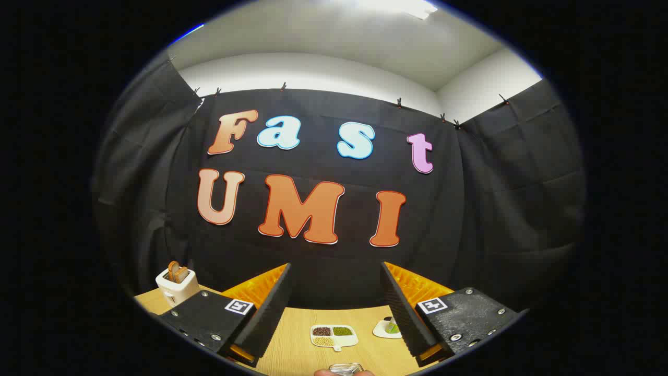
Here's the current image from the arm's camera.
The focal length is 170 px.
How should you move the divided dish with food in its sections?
Keep it level and move slowly.
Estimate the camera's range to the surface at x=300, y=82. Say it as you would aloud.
One hundred twenty-nine centimetres.
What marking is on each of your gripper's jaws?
Each one has a square black-and-white marker tag.
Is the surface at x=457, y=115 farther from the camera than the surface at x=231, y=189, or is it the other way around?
The surface at x=457, y=115.
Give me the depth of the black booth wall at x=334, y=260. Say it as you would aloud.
Seventy-three centimetres.
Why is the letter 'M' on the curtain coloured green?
The letter 'M' isn't green; it's orange.
